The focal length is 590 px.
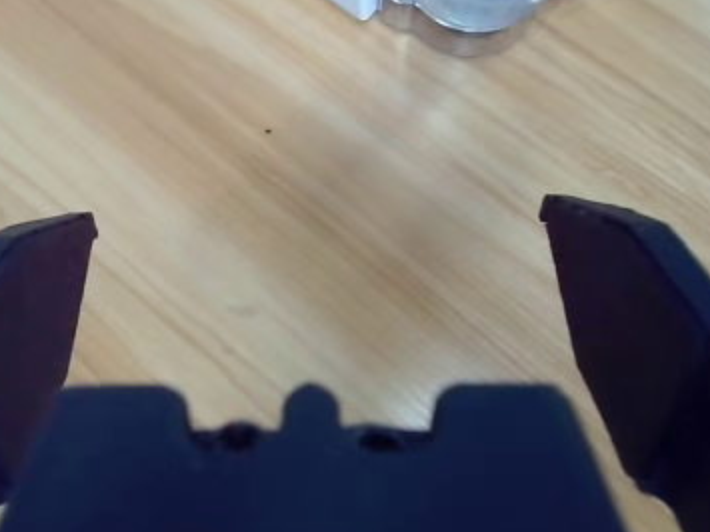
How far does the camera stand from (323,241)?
11.43 inches

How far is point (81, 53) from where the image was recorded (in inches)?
12.06

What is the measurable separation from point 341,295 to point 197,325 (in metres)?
0.072

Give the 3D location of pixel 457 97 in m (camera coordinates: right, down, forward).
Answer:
(0.050, -0.084, 0.297)

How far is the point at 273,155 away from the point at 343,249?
60 millimetres

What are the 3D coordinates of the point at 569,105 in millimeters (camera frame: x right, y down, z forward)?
(103, -78, 294)

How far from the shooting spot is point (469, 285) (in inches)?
11.25

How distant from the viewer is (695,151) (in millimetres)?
290

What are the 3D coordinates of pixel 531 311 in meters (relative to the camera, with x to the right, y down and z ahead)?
(0.081, 0.021, 0.283)

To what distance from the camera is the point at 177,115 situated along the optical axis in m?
0.300

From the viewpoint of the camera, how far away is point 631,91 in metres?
0.294

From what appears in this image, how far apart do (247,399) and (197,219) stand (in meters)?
0.092

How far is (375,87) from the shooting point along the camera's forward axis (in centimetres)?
29.9

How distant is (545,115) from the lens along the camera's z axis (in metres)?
0.294

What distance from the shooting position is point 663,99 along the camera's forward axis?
0.293 m

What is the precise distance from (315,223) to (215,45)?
0.110 m

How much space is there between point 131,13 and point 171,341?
0.582 feet

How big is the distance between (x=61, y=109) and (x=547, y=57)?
252mm
